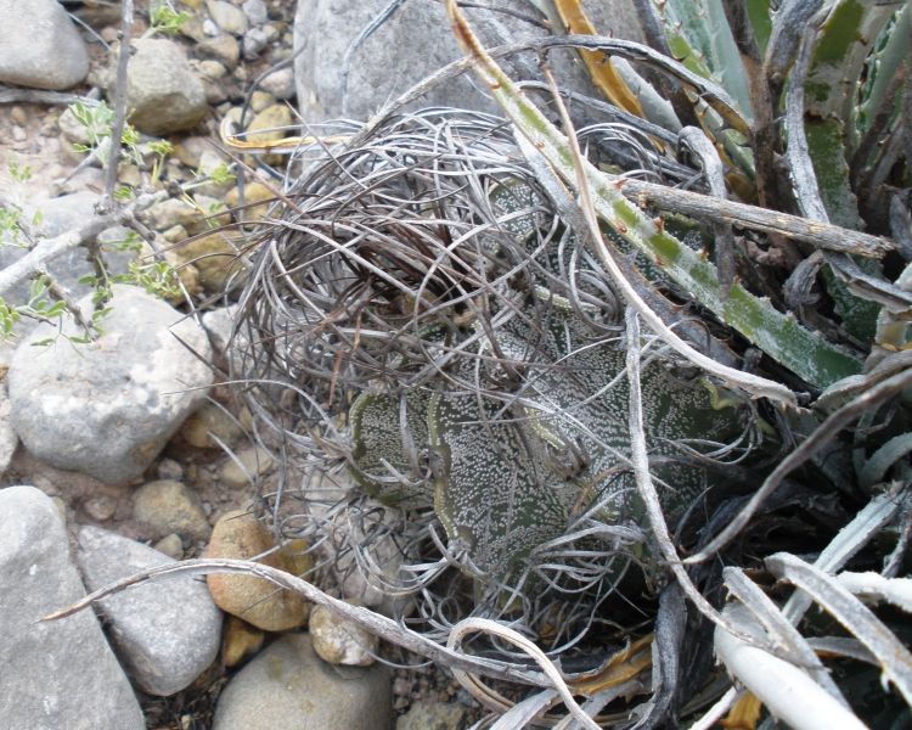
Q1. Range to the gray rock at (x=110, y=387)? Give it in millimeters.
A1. Looks like 572 mm.

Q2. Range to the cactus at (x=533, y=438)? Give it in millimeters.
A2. Looks like 495 mm.

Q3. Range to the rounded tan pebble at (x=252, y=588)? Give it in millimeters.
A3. Looks like 565 mm.

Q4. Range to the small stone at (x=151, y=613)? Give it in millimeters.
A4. Looks like 555 mm.

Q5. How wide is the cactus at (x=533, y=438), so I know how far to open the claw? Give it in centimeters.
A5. I'd estimate 14 cm.

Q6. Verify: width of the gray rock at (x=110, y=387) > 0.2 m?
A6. No

